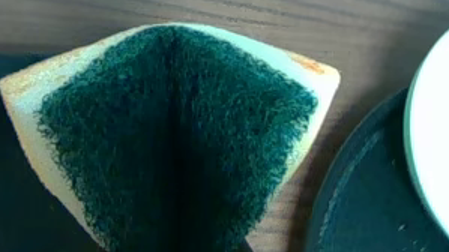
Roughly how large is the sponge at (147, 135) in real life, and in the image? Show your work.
Actual size ≈ 4.1 cm
Opposite edges: (70, 212), (246, 37)
Size in pixels = √((246 − 70)² + (212 − 37)²) = 248 px
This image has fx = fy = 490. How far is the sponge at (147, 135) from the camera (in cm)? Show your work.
Depth = focal length × actual size / size in pixels = 490 × 4.1 / 248 = 8.1 cm
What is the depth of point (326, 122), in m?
0.35
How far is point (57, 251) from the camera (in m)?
0.28
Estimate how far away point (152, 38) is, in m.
0.08
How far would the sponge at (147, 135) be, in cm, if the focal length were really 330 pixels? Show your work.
Depth = focal length × actual size / size in pixels = 330 × 4.1 / 248 = 5.5 cm
